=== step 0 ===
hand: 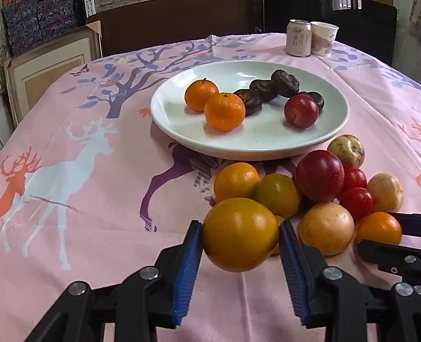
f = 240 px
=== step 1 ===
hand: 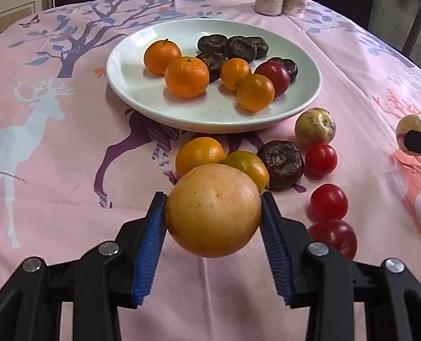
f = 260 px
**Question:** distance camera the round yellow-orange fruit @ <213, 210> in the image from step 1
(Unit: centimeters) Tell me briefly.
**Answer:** Maybe 10cm.

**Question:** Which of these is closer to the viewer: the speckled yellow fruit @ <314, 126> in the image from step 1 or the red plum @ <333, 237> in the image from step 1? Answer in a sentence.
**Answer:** The red plum sits closer.

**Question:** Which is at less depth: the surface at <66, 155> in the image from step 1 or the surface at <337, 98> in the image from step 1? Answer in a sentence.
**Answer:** The surface at <66, 155> in the image from step 1 is nearer.

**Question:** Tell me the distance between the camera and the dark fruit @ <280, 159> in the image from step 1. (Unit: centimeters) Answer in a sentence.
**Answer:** The camera is 21cm from the dark fruit @ <280, 159> in the image from step 1.

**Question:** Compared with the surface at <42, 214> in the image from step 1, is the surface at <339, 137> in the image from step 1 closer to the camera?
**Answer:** no

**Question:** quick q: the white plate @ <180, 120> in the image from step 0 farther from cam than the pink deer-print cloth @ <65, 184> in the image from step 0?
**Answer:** yes

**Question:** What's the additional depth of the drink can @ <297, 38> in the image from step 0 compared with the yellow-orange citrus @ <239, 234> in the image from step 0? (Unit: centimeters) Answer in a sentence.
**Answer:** I'd say 39cm.

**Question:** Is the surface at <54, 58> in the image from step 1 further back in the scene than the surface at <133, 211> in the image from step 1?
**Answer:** yes

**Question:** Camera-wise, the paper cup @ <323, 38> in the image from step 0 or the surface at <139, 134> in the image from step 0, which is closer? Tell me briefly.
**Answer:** The surface at <139, 134> in the image from step 0.

